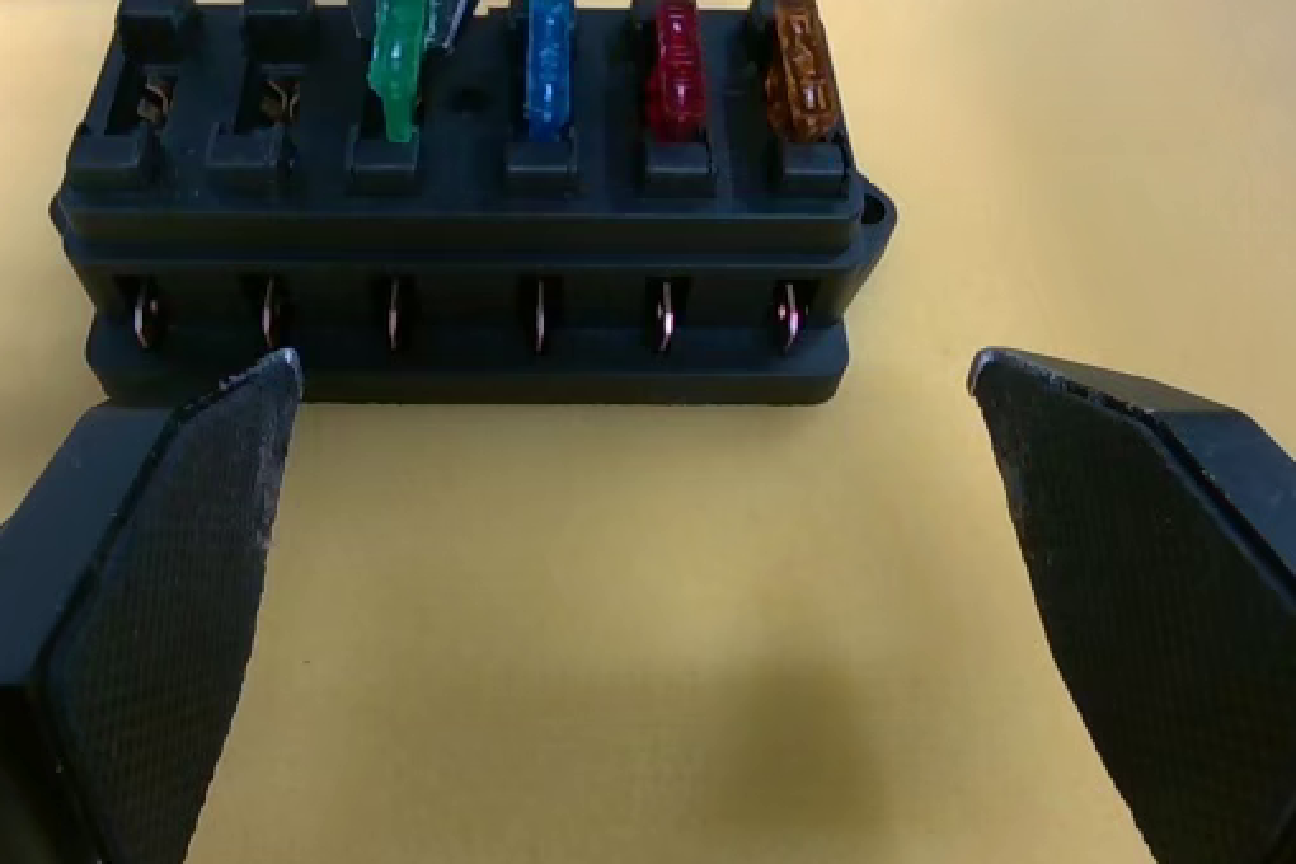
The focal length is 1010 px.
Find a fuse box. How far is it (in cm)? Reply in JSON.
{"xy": [575, 222], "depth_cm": 11.1}
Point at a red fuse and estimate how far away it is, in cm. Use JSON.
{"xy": [677, 95], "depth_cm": 11.2}
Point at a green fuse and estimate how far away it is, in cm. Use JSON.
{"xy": [400, 13], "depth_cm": 10.3}
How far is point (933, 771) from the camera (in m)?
0.10
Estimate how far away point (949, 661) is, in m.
0.11
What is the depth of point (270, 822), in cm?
9.8
